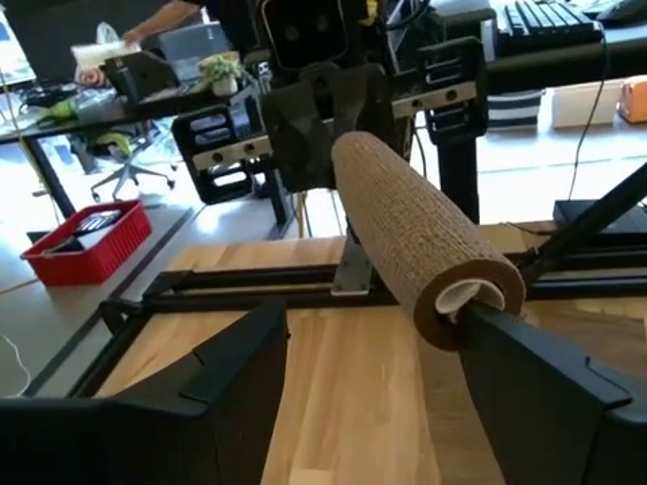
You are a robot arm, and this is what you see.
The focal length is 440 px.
How much farther away does the surface at column 604, row 89 sit than the surface at column 119, row 68?
Around 0.77 m
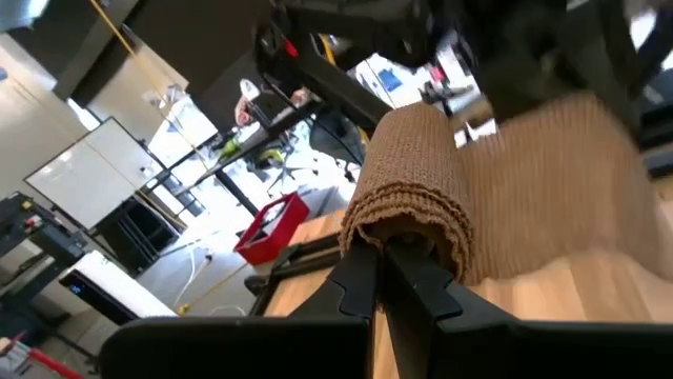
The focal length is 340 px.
How much farther away does the surface at column 75, row 112 sit than the small roll near column 410, row 212?
Around 3.87 m
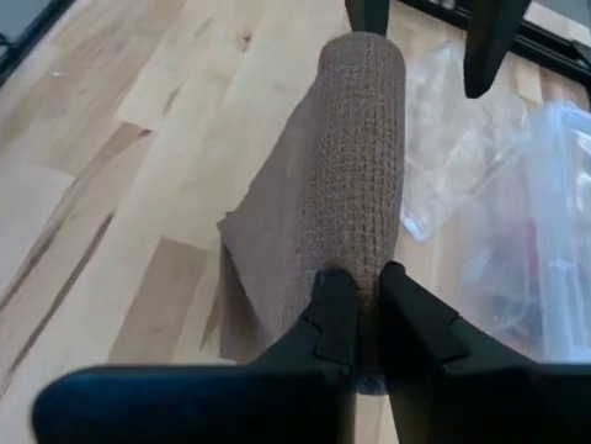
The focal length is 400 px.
How much farther away does the surface at column 19, row 238 sit than the surface at column 320, row 215?
Around 0.22 m
